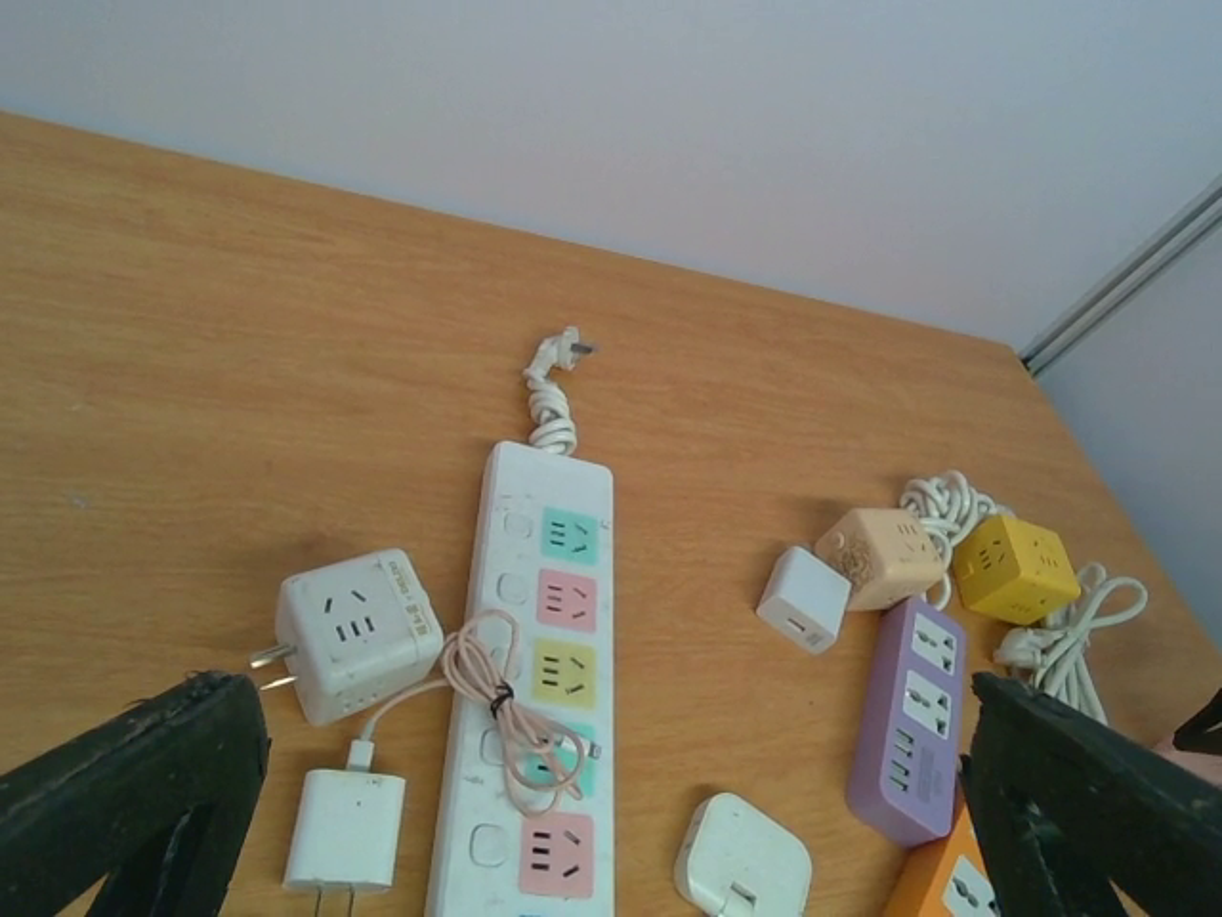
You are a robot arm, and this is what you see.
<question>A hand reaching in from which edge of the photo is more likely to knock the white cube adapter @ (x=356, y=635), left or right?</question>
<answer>left</answer>
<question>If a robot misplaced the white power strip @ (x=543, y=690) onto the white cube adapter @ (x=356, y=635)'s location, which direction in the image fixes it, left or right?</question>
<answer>right</answer>
